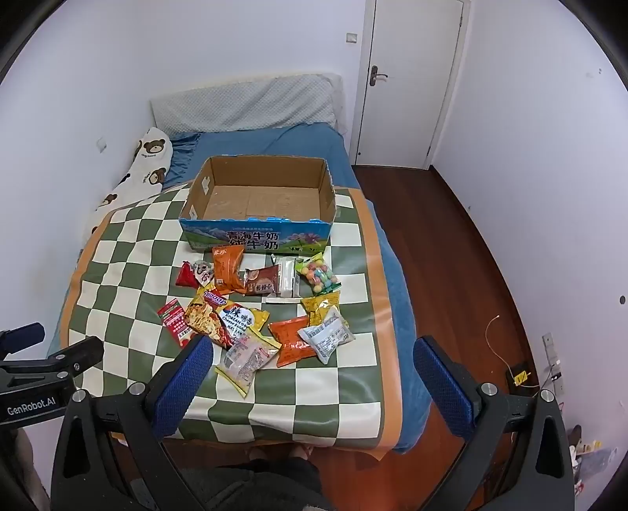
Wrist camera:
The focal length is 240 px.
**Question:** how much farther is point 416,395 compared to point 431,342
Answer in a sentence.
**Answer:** Subtracting the depth of point 431,342 from that of point 416,395 gives 0.300 m.

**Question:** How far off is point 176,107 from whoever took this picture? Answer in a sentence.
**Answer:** Point 176,107 sits 1.328 m from the camera.

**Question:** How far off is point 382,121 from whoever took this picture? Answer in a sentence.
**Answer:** The z-distance from the camera to point 382,121 is 1.730 m.

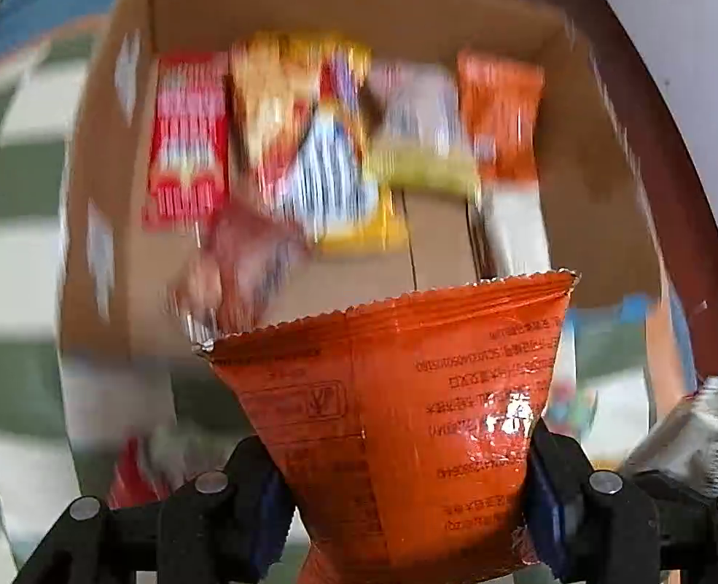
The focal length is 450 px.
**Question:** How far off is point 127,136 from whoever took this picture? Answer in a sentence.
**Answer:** Point 127,136 sits 0.265 m from the camera.

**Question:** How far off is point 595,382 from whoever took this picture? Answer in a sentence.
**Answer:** The z-distance from the camera to point 595,382 is 0.360 m.

